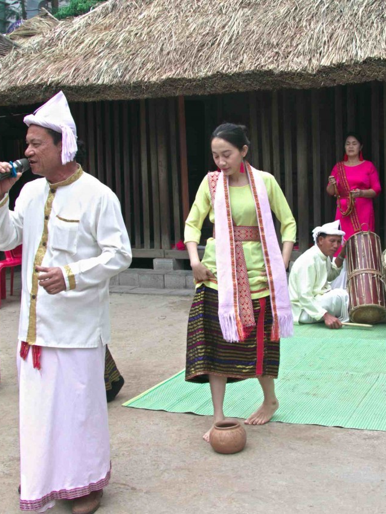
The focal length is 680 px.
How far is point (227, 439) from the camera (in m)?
3.63
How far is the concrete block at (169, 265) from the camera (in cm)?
896.9
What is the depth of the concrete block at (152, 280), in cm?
900.0
